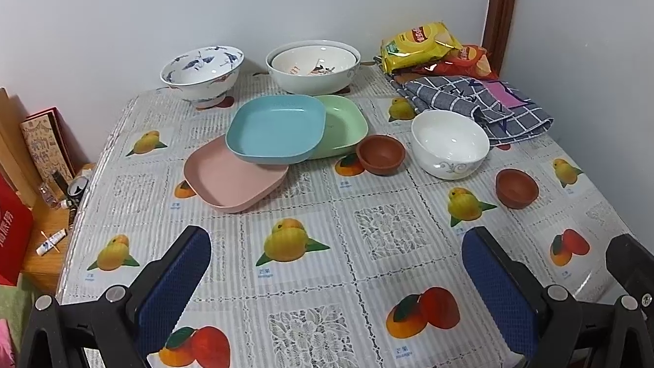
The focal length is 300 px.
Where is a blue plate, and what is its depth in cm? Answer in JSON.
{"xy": [275, 128], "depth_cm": 46.2}
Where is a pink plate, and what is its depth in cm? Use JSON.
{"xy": [231, 184], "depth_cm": 41.8}
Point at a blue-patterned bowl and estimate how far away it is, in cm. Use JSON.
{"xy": [196, 84], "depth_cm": 49.7}
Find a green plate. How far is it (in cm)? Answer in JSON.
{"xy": [346, 124], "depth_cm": 53.5}
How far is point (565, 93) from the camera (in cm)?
57.5
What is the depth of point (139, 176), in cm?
41.9
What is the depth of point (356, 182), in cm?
42.9
